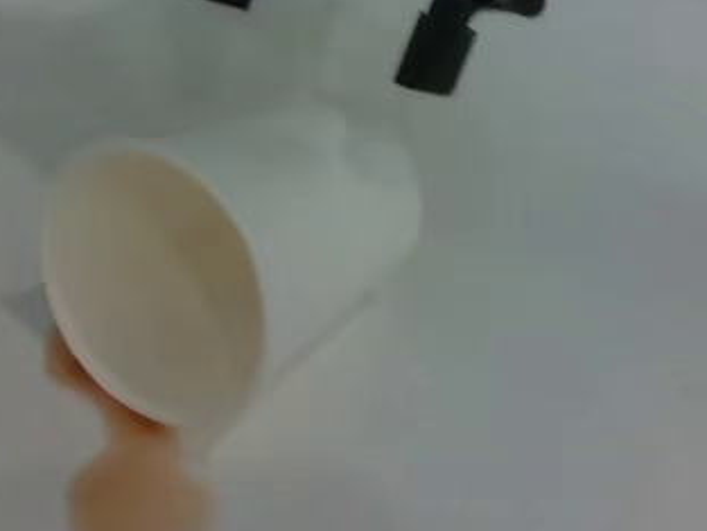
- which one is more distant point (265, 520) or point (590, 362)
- Point (590, 362).
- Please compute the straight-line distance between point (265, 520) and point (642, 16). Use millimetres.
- Approximately 304 millimeters.
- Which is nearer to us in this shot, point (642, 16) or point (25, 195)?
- Point (25, 195).
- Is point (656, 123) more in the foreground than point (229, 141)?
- No.
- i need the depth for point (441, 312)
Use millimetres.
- Approximately 394 millimeters.
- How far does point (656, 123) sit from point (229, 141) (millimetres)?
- Approximately 215 millimeters.
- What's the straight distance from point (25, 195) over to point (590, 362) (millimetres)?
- Approximately 167 millimeters.
